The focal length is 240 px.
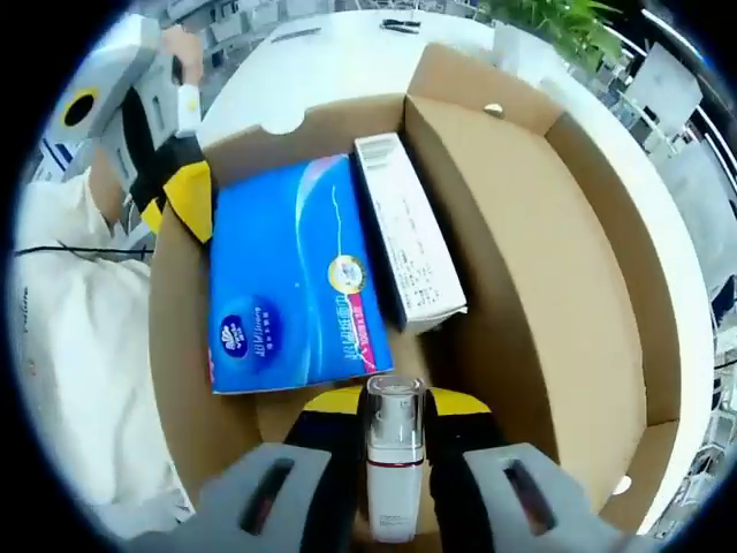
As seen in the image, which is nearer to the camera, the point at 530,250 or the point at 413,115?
the point at 530,250

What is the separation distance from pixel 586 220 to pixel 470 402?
15.6 cm

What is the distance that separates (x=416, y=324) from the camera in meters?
0.11

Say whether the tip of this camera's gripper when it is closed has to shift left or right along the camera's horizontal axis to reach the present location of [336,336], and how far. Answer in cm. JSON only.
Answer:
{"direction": "left", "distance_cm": 3.3}

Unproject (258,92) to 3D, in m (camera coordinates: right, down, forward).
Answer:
(-0.072, -0.104, 0.089)

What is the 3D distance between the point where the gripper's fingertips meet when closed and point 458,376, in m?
0.04

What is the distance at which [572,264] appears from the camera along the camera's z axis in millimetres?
102

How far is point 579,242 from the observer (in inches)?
4.51

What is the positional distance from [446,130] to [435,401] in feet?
0.42

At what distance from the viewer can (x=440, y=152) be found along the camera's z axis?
0.345 ft

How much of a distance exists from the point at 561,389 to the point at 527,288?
0.140 ft

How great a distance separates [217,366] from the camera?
94 mm

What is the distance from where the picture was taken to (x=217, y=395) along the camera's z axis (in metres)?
0.10

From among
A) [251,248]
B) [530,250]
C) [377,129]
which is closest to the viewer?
[530,250]

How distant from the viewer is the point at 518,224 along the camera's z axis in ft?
0.31

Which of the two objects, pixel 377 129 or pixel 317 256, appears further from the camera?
pixel 377 129

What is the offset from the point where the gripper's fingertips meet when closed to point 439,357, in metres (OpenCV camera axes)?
(0.023, -0.004, 0.027)

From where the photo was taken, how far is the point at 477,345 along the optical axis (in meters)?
0.11

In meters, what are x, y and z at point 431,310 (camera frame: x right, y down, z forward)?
(0.018, 0.012, 0.101)

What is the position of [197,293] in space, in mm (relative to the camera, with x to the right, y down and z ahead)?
(-112, 7, 111)

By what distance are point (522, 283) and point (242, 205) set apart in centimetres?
15.2

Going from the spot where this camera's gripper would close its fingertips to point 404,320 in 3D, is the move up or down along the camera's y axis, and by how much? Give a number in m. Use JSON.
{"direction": "up", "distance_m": 0.038}

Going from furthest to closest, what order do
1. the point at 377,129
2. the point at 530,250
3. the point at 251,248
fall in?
the point at 377,129, the point at 251,248, the point at 530,250

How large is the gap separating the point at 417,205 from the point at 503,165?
5.5 centimetres

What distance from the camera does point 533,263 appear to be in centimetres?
8.7

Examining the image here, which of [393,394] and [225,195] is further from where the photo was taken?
[225,195]

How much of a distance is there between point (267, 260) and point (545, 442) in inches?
5.92
